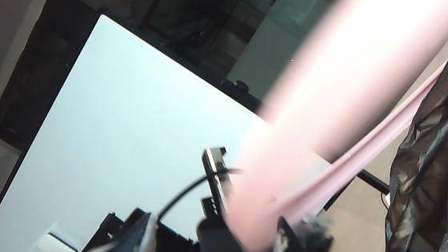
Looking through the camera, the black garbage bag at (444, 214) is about 199 mm away.
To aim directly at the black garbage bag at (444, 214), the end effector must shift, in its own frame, down.
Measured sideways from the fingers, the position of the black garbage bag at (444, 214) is 114 mm right.
